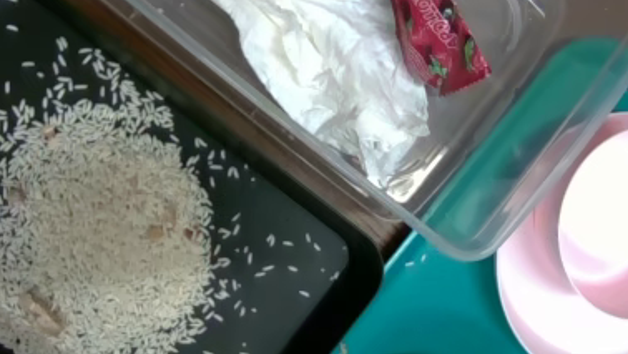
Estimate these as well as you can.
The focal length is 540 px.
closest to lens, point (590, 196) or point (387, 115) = point (387, 115)
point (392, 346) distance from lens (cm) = 35.0
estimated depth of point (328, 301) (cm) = 34.0
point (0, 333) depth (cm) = 30.8
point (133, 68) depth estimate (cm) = 31.3
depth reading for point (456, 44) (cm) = 28.2
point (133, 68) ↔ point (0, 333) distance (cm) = 16.8
